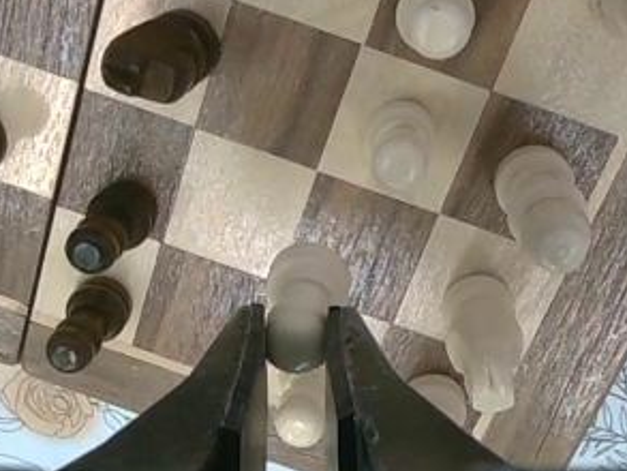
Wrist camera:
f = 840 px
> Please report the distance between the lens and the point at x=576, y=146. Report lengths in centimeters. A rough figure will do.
About 19 cm.
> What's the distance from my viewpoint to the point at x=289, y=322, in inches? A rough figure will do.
About 6 in.
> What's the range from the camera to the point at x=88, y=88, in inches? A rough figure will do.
About 8 in.
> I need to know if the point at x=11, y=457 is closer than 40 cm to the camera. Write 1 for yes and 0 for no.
1
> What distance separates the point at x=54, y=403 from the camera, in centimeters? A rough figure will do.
About 26 cm.
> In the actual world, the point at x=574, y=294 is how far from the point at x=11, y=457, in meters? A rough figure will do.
About 0.18 m.
